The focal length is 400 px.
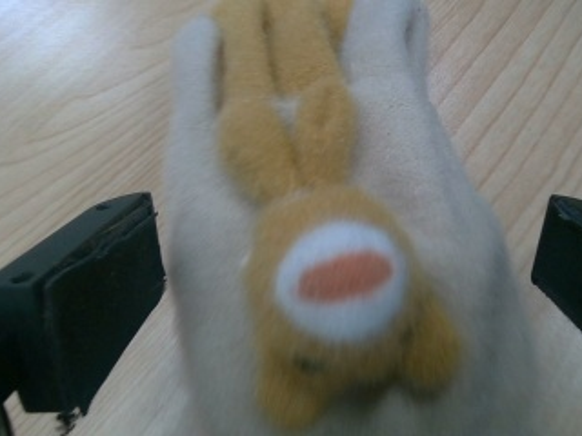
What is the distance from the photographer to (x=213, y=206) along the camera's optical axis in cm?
11.3

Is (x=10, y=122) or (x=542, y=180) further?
(x=10, y=122)

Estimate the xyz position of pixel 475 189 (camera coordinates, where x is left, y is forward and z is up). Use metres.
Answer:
(-0.063, 0.130, 0.010)

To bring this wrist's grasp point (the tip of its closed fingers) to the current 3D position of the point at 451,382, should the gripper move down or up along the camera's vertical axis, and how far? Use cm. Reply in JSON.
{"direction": "down", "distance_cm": 3.6}

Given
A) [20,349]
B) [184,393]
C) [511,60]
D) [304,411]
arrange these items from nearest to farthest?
[20,349] < [304,411] < [184,393] < [511,60]

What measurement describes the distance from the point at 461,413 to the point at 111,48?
181mm

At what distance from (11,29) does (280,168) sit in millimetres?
149

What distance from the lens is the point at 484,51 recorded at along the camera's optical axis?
0.150 metres

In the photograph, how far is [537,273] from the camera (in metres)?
0.083

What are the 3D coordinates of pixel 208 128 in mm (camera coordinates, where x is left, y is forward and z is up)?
(27, 131, 29)

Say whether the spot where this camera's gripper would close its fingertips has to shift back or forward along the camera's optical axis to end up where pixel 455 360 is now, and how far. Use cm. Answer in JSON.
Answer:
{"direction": "back", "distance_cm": 2.2}

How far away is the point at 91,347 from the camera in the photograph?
69 millimetres

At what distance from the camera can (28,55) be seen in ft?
0.564

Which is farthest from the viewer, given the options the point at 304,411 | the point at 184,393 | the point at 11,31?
the point at 11,31

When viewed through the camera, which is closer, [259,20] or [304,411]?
[304,411]

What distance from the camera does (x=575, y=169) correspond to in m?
0.131

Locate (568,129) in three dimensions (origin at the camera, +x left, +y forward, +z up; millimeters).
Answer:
(-101, 136, 32)

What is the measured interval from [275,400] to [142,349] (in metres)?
0.059

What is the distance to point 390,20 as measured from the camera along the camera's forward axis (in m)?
0.141

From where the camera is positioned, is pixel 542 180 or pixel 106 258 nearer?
pixel 106 258

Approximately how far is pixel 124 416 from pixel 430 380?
0.092 metres

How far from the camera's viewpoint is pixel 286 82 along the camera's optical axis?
0.136 m

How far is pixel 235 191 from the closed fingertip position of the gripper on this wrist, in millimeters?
36

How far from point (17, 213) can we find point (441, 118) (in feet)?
0.514

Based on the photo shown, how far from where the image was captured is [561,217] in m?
0.074

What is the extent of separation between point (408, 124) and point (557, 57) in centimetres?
8.4

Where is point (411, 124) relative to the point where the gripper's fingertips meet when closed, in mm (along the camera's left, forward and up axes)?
(-17, 4, 30)
